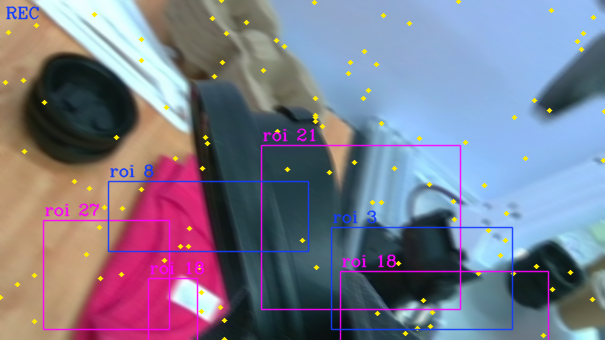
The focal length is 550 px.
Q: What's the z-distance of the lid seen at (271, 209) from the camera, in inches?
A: 3.7 in
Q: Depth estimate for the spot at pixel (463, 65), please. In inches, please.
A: 31.7 in
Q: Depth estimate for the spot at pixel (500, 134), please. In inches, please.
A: 34.6 in
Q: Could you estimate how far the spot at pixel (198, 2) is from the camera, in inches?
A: 23.2 in
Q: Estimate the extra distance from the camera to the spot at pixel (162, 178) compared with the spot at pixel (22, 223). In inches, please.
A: 3.4 in
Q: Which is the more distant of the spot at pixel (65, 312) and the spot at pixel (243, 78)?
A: The spot at pixel (243, 78)
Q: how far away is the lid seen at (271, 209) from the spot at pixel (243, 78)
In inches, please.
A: 19.3 in
